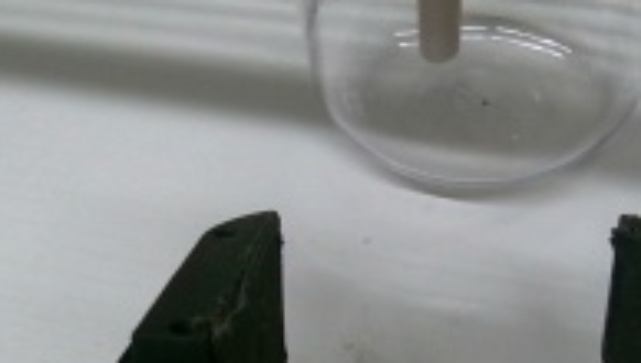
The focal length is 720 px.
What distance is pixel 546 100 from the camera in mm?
131

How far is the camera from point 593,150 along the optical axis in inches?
6.00

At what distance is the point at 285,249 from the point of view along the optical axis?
15.0cm

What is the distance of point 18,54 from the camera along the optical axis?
0.688ft

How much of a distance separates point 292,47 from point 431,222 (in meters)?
0.068

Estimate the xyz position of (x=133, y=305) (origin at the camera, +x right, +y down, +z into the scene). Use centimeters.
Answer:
(-3.7, 2.5, 14.8)

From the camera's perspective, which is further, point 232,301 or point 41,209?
point 41,209

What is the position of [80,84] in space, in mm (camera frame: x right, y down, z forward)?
(-62, -25, 196)

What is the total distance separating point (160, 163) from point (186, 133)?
0.034ft

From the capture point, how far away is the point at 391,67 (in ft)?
0.436

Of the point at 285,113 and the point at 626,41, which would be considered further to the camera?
the point at 285,113

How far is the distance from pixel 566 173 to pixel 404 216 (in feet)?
0.118

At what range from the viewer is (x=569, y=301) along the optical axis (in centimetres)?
13.0

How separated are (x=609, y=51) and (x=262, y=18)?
0.102 m

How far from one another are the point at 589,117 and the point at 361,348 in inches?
2.45

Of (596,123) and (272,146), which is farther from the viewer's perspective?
(272,146)

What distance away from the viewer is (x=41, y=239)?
0.164m

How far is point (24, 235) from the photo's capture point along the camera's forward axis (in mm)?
166

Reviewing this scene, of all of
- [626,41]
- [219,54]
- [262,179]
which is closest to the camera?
[626,41]

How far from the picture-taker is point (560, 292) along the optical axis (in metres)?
0.132

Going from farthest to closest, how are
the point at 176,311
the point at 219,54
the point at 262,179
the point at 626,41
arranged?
the point at 219,54
the point at 262,179
the point at 626,41
the point at 176,311

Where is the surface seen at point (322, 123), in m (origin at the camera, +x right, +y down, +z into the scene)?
(0.001, -0.013, 0.172)

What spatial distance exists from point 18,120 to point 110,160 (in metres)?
0.032
